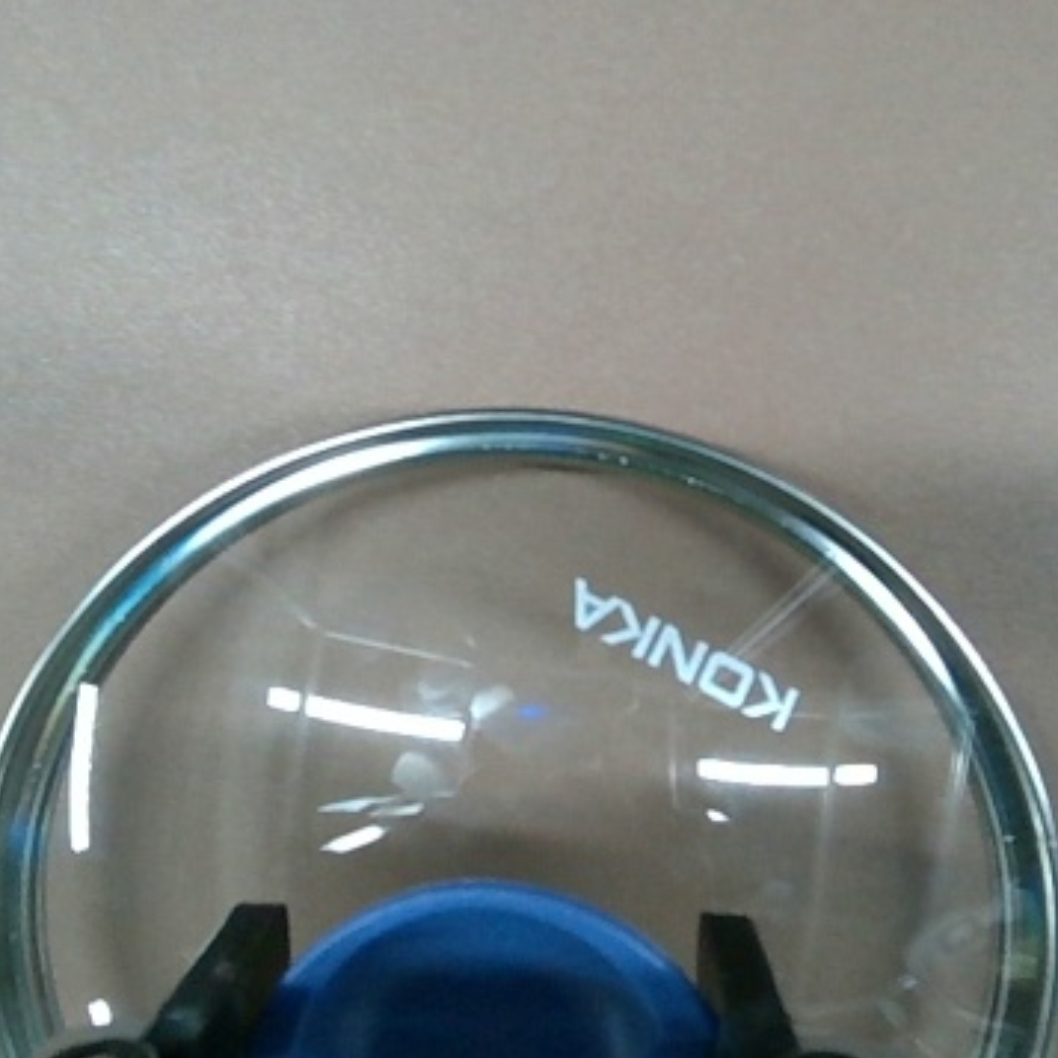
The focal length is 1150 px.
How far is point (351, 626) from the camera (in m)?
0.19
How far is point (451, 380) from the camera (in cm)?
19.4
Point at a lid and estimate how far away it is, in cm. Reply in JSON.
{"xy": [570, 653], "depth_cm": 19.3}
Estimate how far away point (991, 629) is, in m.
0.20
